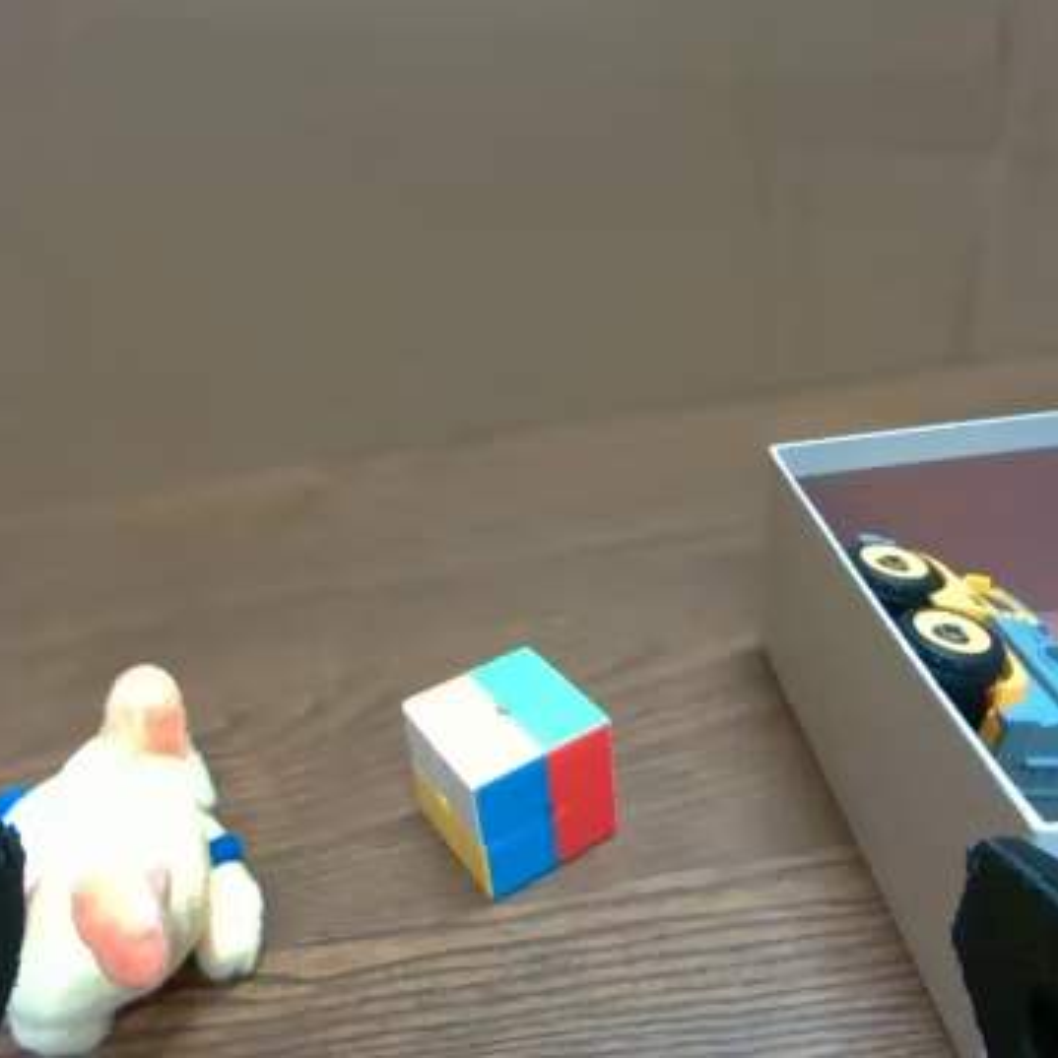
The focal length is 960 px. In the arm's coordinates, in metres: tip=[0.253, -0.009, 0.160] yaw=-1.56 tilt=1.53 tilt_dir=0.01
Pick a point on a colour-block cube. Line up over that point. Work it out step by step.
Colour-block cube: at (509, 734)
Going straight down, the gripper lands: below the picture
Offset right in the picture ~ -0.006 m
Offset up in the picture ~ 0.158 m
Picture right, in the arm's axes = (cos(yaw), sin(yaw)) = (cos(-1.56), sin(-1.56)) = (0.011, -1.000)
Picture up, in the arm's axes = (-sin(yaw), cos(yaw)) = (1.000, 0.011)
Move = offset right * picture right + offset up * picture up = -0.006 * (0.011, -1.000) + 0.158 * (1.000, 0.011) = (0.158, 0.008) m
Target = tip + move = (0.253, -0.009) + (0.158, 0.008) = (0.411, -0.001) m
Distance to move = sqrt(0.158**2 + 0.008**2) = 0.158 m
Already lined up (within 0.02 m)? 0.158 >= 0.02, so no
